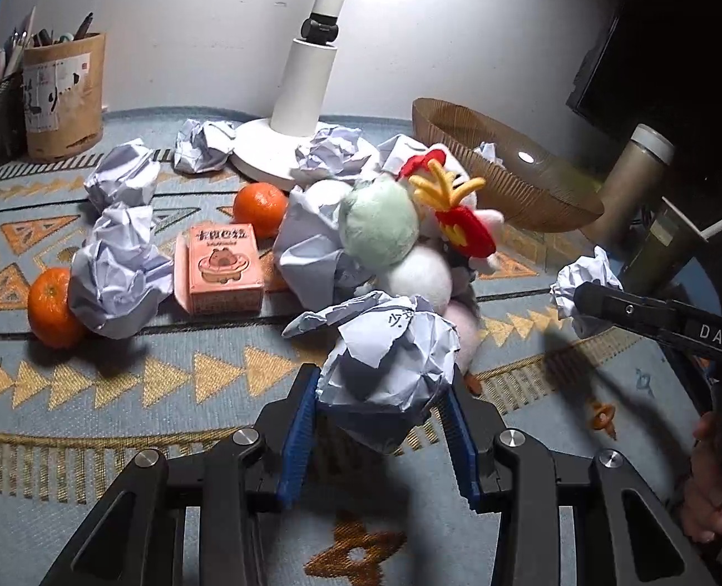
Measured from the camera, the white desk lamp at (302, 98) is 295 mm away.
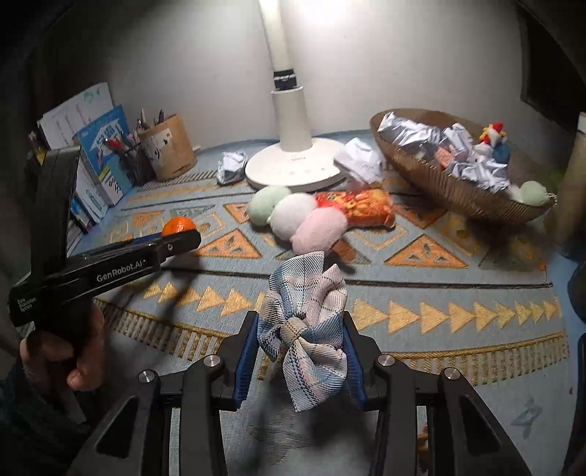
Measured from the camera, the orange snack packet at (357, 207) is 211 mm away.
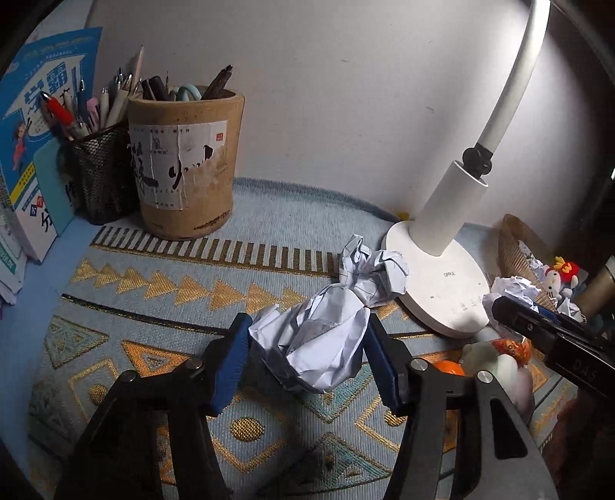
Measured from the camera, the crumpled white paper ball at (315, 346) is 95 mm away.
